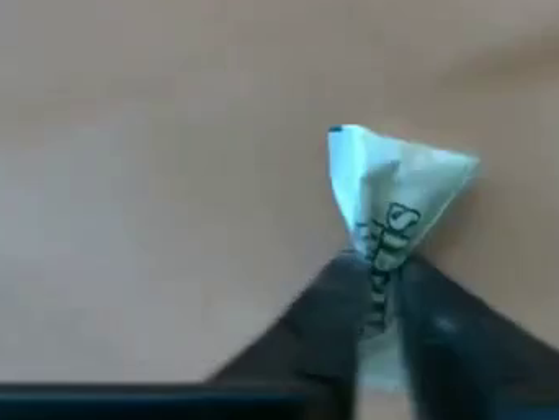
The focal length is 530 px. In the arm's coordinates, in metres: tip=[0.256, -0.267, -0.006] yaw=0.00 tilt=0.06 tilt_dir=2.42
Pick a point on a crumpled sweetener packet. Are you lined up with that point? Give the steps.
Crumpled sweetener packet: pixel (396, 198)
Where the gripper would land: (384, 279)
Error right in the picture ≈ 0.001 m
Error up in the picture ≈ 0.023 m
Picture right, in the arm's axes = (cos(yaw), sin(yaw)) = (cos(0.00), sin(0.00)) = (1.000, 0.000)
Picture up, in the arm's axes = (-sin(yaw), cos(yaw)) = (0.000, 1.000)
Move = error right · picture right + error up · picture up = 0.001 · (1.000, 0.000) + 0.023 · (0.000, 1.000) = (0.001, 0.023) m
Target = tip + move = (0.256, -0.267) + (0.001, 0.023) = (0.257, -0.244) m
Length of the move = √(0.001² + 0.023²) = 0.023 m
Lined up (within 0.02 m)? 0.023 ≥ 0.02, so no
